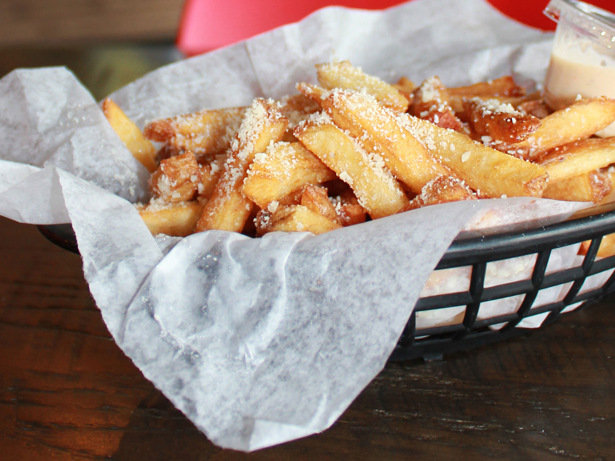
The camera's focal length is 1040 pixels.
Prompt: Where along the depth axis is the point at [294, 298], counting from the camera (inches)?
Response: 11.3 inches.

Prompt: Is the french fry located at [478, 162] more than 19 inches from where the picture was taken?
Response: No.

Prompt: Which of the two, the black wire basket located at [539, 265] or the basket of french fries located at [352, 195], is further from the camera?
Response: The basket of french fries.

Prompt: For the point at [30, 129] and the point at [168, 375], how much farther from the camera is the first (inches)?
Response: 4.8 inches.

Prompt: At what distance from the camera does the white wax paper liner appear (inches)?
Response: 11.3 inches.

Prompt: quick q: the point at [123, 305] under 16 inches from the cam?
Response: Yes.

